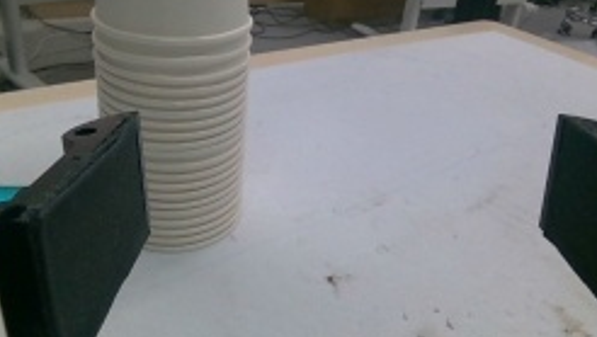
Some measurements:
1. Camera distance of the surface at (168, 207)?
Looks like 25.5 cm.
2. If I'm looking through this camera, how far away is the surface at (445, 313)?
Depth: 25.4 cm.
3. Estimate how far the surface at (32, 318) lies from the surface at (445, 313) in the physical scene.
21.8 cm
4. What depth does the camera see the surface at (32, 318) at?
Looks like 6.9 cm.
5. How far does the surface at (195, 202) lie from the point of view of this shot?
26.0 cm, roughly.
